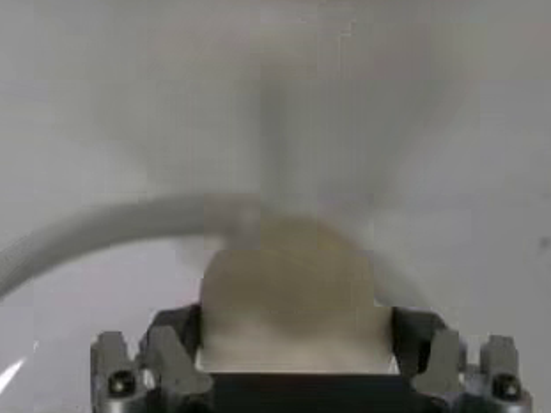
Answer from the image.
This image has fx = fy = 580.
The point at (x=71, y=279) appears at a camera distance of 11.7 inches.
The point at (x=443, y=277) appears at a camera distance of 13.5 inches.
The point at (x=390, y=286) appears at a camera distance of 13.4 inches.
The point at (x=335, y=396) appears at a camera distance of 6.2 inches.
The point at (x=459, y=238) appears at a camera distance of 13.6 inches.
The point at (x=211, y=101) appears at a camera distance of 13.3 inches.
